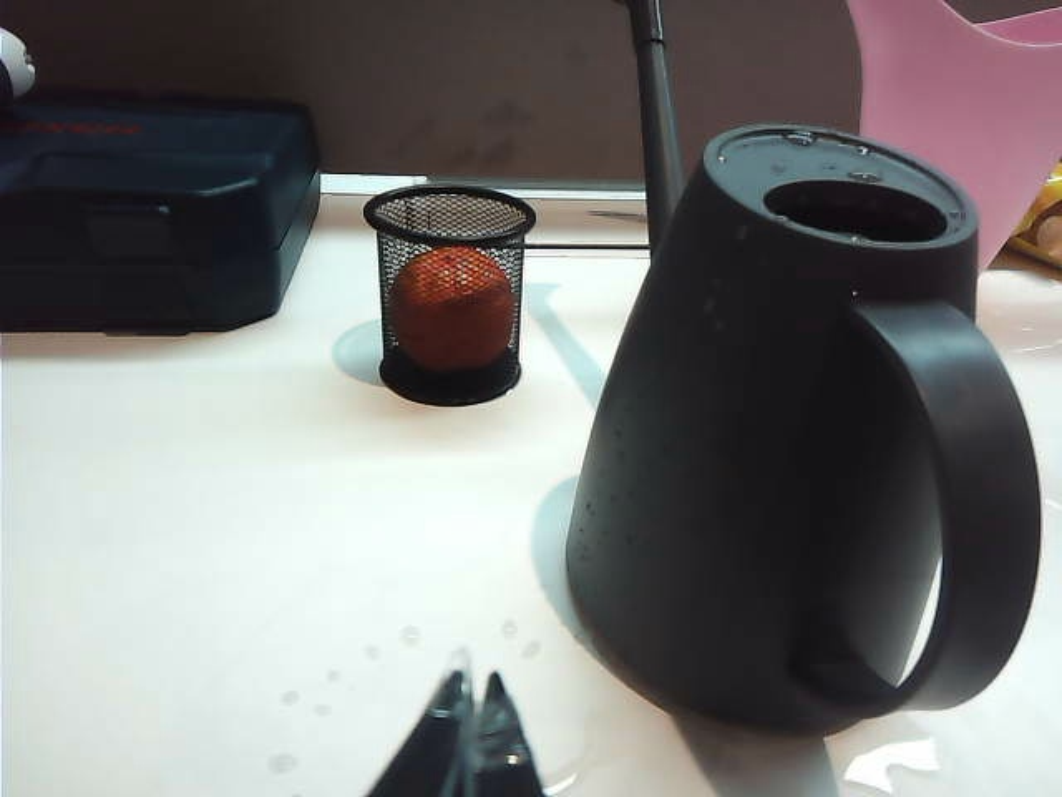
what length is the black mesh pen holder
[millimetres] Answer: 125 millimetres
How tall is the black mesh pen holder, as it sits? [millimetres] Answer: 94 millimetres
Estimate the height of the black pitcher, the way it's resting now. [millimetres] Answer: 169 millimetres
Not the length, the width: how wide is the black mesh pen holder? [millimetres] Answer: 74 millimetres
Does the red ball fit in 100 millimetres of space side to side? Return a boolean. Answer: true
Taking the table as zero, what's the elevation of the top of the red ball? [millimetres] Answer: 82 millimetres
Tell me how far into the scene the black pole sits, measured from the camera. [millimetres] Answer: 353 millimetres
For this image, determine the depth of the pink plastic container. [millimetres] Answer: 497 millimetres
